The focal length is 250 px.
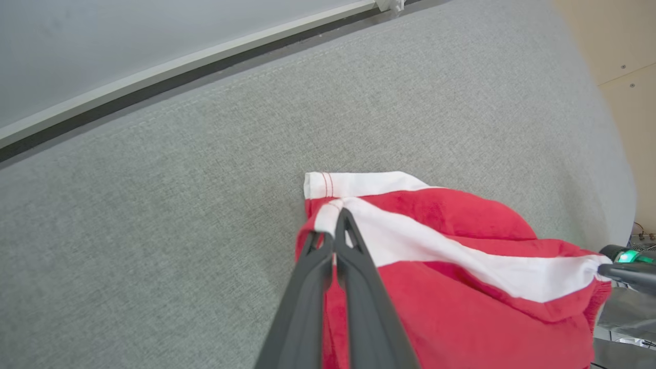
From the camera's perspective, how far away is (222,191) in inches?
5.99

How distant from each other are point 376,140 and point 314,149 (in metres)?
0.061

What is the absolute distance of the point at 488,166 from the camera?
0.264 m

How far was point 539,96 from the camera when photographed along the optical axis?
34.0 centimetres

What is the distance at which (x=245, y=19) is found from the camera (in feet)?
1.157

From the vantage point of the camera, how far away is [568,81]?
381 millimetres

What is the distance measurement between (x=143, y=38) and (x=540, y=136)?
0.508m

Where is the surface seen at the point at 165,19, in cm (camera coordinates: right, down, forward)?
(-18.8, -18.9, 28.6)

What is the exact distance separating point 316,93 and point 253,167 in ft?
0.241

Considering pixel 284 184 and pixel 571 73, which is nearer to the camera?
pixel 284 184

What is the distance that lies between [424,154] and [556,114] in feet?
0.870

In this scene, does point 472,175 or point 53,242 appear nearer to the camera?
point 53,242

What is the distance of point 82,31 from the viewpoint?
24.3 centimetres

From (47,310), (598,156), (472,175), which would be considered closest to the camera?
(47,310)

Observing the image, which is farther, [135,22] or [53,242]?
[135,22]

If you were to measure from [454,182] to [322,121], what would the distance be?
0.148 meters

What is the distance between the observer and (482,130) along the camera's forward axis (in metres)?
0.274

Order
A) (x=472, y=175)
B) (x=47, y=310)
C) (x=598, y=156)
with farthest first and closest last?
(x=598, y=156) → (x=472, y=175) → (x=47, y=310)

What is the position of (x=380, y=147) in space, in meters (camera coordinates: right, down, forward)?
(0.046, -0.028, 0.218)

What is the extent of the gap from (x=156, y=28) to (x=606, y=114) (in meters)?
0.698

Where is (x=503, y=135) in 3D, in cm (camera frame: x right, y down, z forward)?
(20.3, -5.2, 28.6)

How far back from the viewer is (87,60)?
0.277 meters

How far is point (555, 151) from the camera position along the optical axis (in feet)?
1.046
